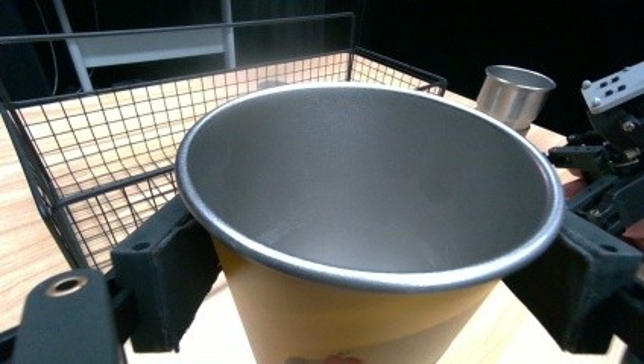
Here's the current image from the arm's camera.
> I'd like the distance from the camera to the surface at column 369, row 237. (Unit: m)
0.136
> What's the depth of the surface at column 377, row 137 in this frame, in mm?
107
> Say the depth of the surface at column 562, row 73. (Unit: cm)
93.9
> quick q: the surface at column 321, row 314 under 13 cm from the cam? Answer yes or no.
Yes
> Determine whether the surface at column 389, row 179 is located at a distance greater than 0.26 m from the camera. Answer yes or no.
No
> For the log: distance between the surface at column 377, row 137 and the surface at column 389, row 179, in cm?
1.7
